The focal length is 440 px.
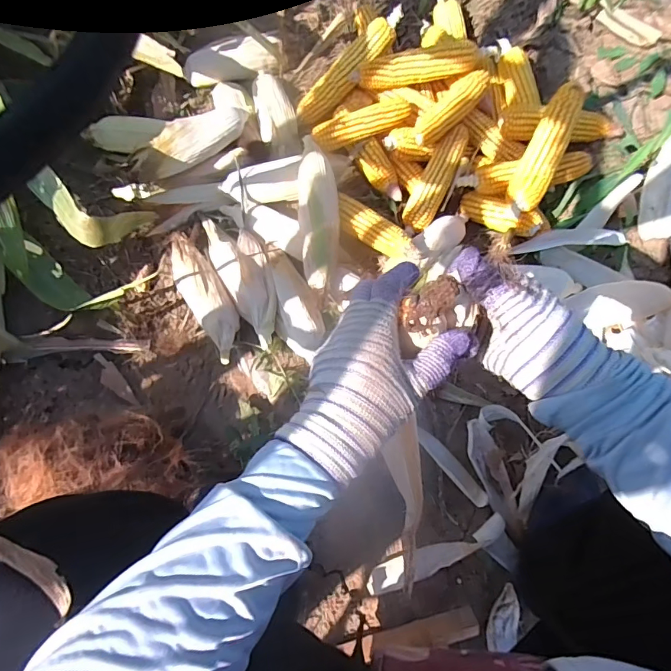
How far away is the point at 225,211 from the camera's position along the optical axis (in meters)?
0.757

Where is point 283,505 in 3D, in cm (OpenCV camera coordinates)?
(-2.9, 9.5, 24.5)

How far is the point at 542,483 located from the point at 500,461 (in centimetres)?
6.2

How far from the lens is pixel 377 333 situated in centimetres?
28.4

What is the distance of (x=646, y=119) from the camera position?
72.2 cm

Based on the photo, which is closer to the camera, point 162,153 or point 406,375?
point 406,375

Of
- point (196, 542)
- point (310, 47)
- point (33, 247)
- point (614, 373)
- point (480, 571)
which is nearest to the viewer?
point (196, 542)

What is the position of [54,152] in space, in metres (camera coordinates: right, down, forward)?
(-0.484, -0.316, 0.760)

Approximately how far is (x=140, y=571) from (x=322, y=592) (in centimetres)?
45.9

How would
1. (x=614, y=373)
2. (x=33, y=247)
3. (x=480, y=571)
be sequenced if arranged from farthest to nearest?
(x=33, y=247) > (x=480, y=571) > (x=614, y=373)

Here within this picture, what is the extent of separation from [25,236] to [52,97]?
26.7 centimetres

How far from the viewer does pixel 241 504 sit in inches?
9.56

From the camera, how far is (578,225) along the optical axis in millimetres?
684

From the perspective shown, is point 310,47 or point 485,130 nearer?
point 485,130

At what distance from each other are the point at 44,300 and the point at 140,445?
306 mm

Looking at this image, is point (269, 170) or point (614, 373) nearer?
point (614, 373)

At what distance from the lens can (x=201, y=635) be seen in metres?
0.215

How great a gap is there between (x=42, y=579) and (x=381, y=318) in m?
0.244

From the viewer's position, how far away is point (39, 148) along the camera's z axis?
2.455ft

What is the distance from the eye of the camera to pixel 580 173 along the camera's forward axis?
2.222 ft

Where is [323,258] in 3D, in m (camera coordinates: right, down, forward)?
(-0.018, -0.117, 0.668)

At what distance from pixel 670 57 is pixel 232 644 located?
1.024 meters

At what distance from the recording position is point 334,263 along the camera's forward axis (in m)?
0.679
